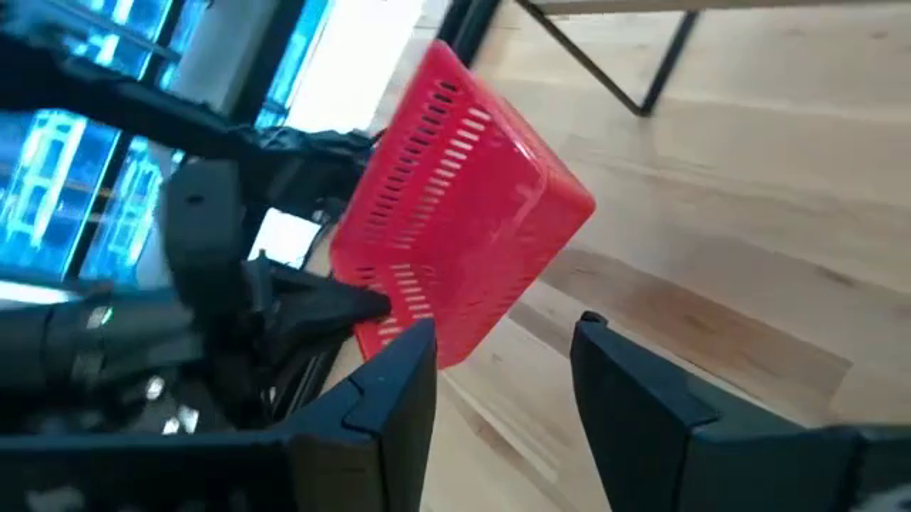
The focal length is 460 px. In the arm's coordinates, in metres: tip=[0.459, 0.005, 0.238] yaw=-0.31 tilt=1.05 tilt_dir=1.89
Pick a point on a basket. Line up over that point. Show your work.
Basket: at (456, 214)
Where the gripper would land: (785, 410)
Error right in the image: about -0.114 m
Error up in the image: about 0.115 m
Image right, in the arm's axes = (cos(yaw), sin(yaw)) = (cos(-0.31), sin(-0.31)) = (0.952, -0.305)
Image up, in the arm's axes = (-sin(yaw), cos(yaw)) = (0.305, 0.952)
Move = error right * image right + error up * image up = -0.114 * (0.952, -0.305) + 0.115 * (0.305, 0.952) = (-0.073, 0.144) m
Goal = tip + move = (0.459, 0.005) + (-0.073, 0.144) = (0.386, 0.149) m
Length of the move = sqrt((-0.073)^2 + 0.144^2) = 0.161 m
Lined up before moving (within 0.02 m)? 0.161 >= 0.02, so no
